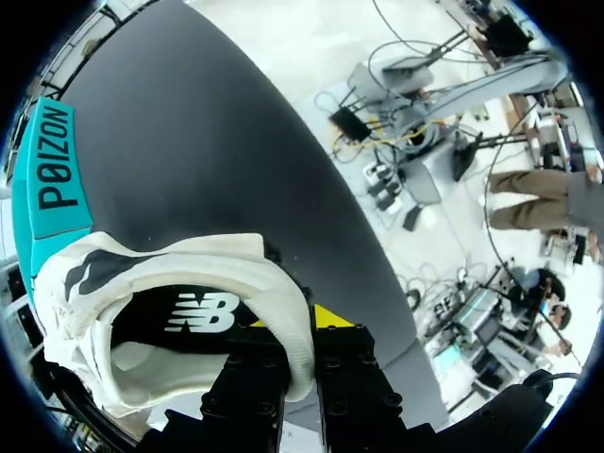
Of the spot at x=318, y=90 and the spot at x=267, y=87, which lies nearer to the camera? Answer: the spot at x=267, y=87
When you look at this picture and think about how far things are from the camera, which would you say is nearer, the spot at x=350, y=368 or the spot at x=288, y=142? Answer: the spot at x=350, y=368
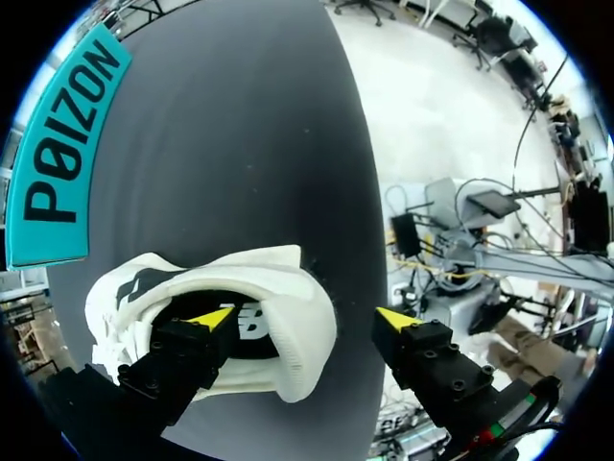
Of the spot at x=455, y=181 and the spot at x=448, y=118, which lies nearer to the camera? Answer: the spot at x=455, y=181
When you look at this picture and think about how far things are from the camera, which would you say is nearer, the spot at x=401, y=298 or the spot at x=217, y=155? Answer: the spot at x=217, y=155
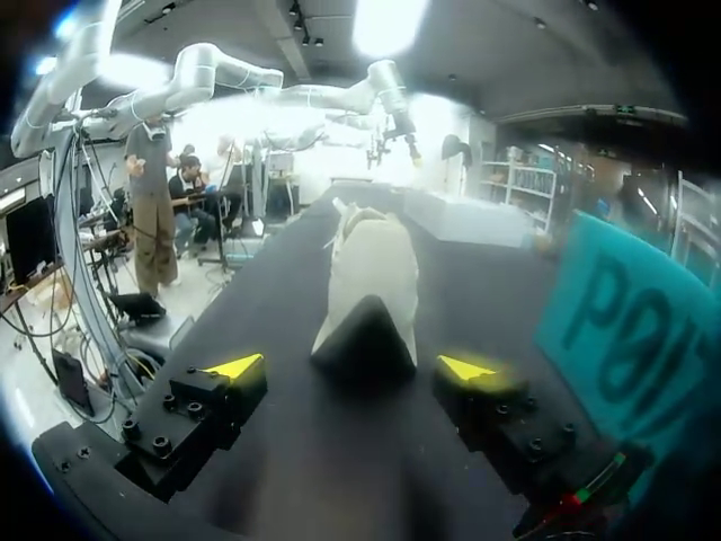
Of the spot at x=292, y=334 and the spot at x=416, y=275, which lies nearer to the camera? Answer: the spot at x=416, y=275
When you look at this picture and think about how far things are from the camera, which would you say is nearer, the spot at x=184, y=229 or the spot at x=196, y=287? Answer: the spot at x=196, y=287
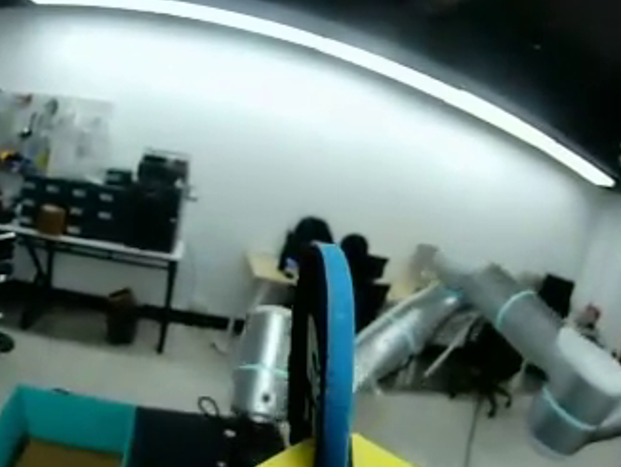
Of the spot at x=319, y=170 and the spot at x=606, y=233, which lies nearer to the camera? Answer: the spot at x=319, y=170
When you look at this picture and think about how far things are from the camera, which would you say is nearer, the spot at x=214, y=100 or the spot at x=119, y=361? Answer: the spot at x=119, y=361
